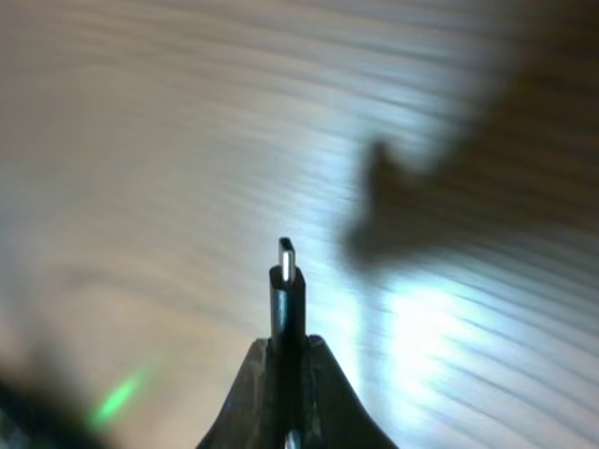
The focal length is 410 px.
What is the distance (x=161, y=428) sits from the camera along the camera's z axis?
20.7cm

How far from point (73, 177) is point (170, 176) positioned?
4.7 centimetres

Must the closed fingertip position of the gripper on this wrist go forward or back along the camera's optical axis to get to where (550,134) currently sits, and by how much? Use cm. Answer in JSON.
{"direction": "back", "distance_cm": 2.0}

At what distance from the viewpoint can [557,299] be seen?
8.8cm

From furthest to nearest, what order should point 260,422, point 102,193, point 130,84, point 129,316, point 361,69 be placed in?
point 129,316, point 102,193, point 130,84, point 361,69, point 260,422

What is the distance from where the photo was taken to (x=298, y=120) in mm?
93

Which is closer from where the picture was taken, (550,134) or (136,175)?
(550,134)

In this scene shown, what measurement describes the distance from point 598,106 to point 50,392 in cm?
31.5

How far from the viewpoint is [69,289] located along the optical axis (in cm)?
17.8

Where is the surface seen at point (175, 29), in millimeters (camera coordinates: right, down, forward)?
(-30, -47, 94)

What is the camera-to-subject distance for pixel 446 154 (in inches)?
3.28

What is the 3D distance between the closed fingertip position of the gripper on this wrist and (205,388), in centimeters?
8.7

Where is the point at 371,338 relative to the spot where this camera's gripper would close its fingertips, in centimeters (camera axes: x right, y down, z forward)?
(2.6, -0.2, 2.1)

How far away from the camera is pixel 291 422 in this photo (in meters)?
0.06

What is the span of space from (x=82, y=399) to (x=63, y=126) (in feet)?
0.61

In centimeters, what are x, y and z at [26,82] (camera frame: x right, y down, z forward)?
(-8.8, -4.6, 12.5)

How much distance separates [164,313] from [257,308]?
0.05 metres

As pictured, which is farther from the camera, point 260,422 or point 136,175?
point 136,175

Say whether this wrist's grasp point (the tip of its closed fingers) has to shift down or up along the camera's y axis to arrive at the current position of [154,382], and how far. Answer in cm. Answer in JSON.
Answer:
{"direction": "down", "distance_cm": 4.0}

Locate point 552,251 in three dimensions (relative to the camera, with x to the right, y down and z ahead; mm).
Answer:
(51, 5, 84)

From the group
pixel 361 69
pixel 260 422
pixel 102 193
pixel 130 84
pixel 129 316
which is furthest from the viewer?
pixel 129 316

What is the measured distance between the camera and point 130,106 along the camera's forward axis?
11.1 cm

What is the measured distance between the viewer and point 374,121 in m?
0.09

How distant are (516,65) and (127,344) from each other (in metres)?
0.18

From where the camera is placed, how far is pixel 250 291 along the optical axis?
127mm

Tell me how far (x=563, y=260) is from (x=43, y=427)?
357 mm

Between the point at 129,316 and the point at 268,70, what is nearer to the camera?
the point at 268,70
